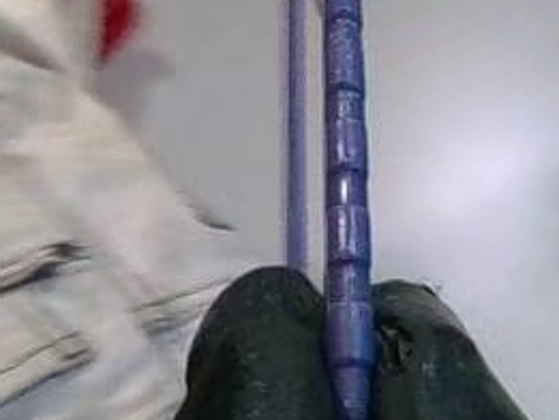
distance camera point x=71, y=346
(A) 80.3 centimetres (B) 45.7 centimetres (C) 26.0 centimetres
(C) 26.0 centimetres
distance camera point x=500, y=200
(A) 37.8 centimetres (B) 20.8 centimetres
(A) 37.8 centimetres
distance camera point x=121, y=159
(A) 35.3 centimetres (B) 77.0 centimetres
(A) 35.3 centimetres
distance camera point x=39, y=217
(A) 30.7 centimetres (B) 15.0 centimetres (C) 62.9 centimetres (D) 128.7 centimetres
(A) 30.7 centimetres
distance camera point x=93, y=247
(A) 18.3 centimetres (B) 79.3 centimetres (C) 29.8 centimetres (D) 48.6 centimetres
(C) 29.8 centimetres
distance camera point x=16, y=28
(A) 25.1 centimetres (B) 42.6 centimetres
(B) 42.6 centimetres
